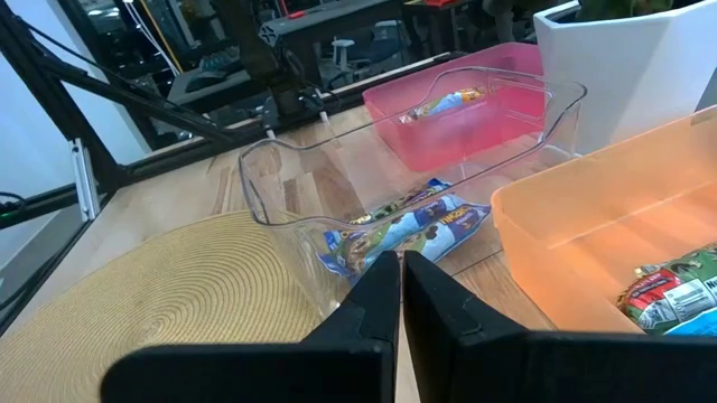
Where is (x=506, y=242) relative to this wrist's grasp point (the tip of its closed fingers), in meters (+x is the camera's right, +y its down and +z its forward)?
(0.092, 0.009, 0.146)

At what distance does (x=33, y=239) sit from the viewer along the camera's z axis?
23.58 inches

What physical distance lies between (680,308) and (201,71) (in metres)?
1.245

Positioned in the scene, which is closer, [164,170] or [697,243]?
[697,243]

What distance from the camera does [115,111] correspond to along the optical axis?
270.8cm

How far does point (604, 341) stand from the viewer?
0.117 feet

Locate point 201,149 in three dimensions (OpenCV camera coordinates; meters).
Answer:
(-0.317, -0.108, 0.723)

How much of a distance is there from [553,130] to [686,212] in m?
0.124

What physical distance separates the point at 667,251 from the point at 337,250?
23.8 cm

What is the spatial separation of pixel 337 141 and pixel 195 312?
353 mm

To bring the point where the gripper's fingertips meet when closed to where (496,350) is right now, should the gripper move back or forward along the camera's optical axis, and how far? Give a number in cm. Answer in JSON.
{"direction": "back", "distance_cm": 6.4}

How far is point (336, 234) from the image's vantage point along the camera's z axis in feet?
0.935

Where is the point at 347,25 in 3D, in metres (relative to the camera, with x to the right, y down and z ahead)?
(-0.037, -0.538, 1.094)

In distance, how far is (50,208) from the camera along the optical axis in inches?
27.44

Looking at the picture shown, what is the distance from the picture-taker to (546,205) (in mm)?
269

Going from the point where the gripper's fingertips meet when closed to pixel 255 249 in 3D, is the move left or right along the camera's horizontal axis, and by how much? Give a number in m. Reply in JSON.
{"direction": "left", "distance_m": 0.125}

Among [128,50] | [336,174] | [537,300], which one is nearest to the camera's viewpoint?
[537,300]

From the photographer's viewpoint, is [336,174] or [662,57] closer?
[662,57]

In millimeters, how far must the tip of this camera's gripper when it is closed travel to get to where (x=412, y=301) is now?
25

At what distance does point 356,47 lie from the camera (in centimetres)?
332.9

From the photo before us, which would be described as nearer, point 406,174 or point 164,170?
point 406,174

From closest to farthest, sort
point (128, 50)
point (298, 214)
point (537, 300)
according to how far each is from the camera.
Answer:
point (537, 300), point (298, 214), point (128, 50)

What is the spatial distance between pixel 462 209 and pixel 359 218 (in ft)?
0.382

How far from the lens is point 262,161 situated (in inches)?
24.29

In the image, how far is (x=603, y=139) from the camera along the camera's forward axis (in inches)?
12.62

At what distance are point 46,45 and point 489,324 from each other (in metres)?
0.809

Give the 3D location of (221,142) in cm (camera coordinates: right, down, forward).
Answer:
(-27.6, -12.1, 72.3)
